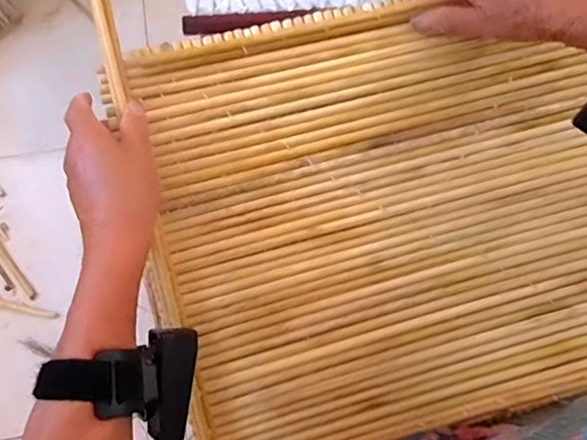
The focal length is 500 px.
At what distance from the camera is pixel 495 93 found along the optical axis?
44.1cm

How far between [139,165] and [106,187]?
0.091 feet

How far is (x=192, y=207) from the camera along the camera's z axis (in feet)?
1.316

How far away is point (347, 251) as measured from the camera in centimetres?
42.9

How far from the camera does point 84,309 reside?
0.296 m

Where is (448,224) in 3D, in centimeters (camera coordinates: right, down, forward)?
(12.9, 0.2, 44.1)

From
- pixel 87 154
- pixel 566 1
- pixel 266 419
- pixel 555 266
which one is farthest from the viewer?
pixel 555 266

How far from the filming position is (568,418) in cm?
29.2

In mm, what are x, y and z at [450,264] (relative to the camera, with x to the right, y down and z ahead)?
(130, 35, 441)

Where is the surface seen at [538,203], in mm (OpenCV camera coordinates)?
(208, -16, 454)

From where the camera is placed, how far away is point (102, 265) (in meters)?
0.306

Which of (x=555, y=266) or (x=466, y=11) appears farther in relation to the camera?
(x=555, y=266)

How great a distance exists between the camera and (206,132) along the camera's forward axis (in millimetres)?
402

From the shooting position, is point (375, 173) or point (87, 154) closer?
point (87, 154)

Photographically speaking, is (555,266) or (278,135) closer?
(278,135)

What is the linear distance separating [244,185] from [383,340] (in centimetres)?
17.1

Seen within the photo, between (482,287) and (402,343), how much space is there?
8.3cm

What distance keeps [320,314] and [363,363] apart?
0.052 m

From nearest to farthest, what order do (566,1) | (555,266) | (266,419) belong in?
(566,1) → (266,419) → (555,266)

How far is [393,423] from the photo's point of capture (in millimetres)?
426

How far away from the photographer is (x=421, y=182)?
437 mm

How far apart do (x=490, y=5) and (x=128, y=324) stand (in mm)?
344

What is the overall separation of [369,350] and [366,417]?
5.1 cm
